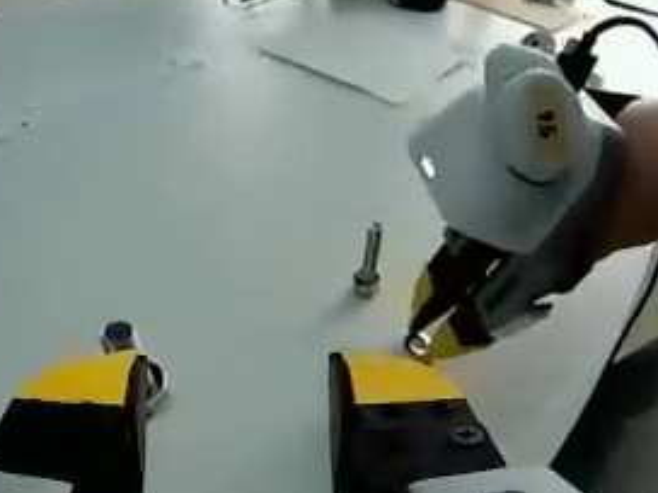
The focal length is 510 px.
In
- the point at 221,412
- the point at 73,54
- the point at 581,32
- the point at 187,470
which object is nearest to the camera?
the point at 187,470

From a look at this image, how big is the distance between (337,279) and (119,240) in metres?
0.18

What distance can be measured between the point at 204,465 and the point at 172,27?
712 mm

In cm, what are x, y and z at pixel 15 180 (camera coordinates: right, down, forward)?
(-30.6, -5.5, 43.5)

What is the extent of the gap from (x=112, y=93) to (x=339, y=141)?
0.971 feet

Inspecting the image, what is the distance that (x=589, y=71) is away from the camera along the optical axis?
18.3cm

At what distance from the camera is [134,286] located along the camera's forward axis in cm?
35.7

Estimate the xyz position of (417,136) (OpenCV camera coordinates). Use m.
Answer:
(0.039, -0.046, 0.219)

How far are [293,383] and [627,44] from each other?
0.91m

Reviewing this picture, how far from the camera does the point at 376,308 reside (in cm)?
36.0

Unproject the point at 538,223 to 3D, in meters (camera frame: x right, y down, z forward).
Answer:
(0.084, -0.005, 0.194)

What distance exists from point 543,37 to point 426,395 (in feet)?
2.26

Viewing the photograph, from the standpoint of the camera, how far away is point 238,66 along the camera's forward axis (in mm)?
642

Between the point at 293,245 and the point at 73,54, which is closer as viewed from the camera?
the point at 293,245

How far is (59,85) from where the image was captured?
585 mm

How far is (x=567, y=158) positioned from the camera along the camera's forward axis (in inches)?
6.52

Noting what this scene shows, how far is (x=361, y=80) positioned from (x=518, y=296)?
0.44 meters

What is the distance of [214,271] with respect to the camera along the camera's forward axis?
37.5cm

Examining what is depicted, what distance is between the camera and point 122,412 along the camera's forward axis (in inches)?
3.40

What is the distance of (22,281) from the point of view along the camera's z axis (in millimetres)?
345

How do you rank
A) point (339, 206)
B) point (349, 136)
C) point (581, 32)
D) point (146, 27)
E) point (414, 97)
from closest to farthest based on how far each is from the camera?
point (339, 206) < point (349, 136) < point (414, 97) < point (146, 27) < point (581, 32)

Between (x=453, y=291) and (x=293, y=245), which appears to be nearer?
(x=453, y=291)

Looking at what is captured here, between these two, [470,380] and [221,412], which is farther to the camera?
[470,380]
